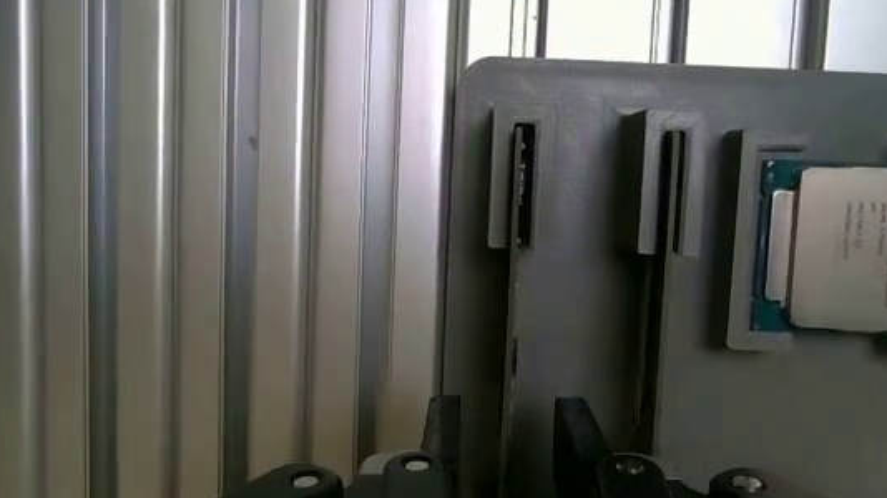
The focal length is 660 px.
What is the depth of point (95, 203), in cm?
18.9
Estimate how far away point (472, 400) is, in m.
0.187
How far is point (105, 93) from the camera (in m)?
0.187
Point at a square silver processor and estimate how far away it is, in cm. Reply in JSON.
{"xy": [864, 276], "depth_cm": 16.6}
